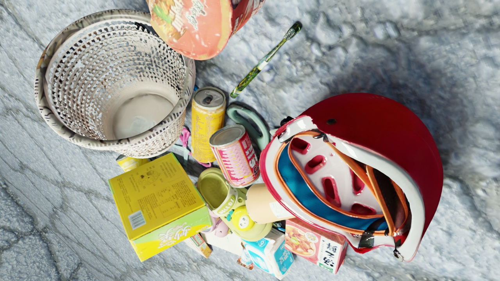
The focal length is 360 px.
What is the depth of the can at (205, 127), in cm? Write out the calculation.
Edges: (208, 86), (206, 163)
Physical span across the view ~ 14.0 cm
Apparent span = sqrt((208 - 206)**2 + (163 - 86)**2) = 77 px
Distance = focal length * physical span / apparent span = 360 * 14.0 / 77 = 65.5 cm
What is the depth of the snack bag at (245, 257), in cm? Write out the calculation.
Edges: (240, 242), (253, 267)
Physical span across the view ~ 6.8 cm
Apparent span = sqrt((253 - 240)**2 + (267 - 242)**2) = 28 px
Distance = focal length * physical span / apparent span = 360 * 6.8 / 28 = 87.4 cm
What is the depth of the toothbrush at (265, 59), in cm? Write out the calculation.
Edges: (300, 23), (230, 96)
Physical span across the view ~ 15.0 cm
Apparent span = sqrt((300 - 230)**2 + (96 - 23)**2) = 101 px
Distance = focal length * physical span / apparent span = 360 * 15.0 / 101 = 53.5 cm
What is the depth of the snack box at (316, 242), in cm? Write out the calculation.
Edges: (285, 228), (344, 258)
Physical span across the view ~ 12.8 cm
Apparent span = sqrt((344 - 285)**2 + (258 - 228)**2) = 66 px
Distance = focal length * physical span / apparent span = 360 * 12.8 / 66 = 69.8 cm
